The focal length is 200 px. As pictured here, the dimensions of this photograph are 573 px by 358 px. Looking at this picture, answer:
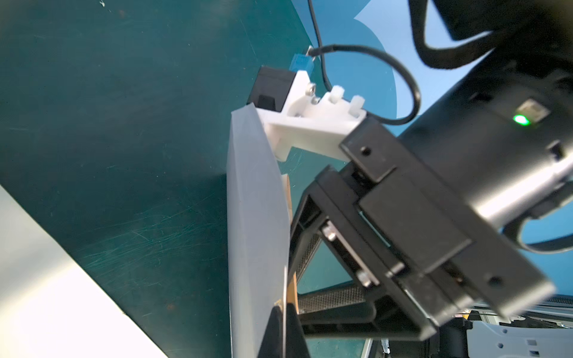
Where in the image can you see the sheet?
(257, 217)

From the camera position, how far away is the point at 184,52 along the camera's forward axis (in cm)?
22.4

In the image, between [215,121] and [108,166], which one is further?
[215,121]

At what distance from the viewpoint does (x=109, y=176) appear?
0.16m

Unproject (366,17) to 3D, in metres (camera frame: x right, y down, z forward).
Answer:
(0.155, -0.305, 0.370)

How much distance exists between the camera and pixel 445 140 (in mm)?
82

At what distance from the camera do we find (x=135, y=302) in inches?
6.19

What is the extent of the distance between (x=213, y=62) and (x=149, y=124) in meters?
0.12

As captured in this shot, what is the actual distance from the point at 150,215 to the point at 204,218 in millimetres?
47

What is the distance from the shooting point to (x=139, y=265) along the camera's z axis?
163mm

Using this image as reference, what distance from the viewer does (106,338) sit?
0.14 meters

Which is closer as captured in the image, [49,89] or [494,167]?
[494,167]

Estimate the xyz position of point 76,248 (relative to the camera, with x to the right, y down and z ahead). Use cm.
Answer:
(-14.7, 3.6, 14.2)

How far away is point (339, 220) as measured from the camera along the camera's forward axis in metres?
0.10

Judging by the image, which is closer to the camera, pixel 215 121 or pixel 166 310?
pixel 166 310

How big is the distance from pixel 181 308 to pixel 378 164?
19.1 centimetres

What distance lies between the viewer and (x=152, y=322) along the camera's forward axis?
0.16m

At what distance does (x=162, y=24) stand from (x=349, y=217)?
0.27m
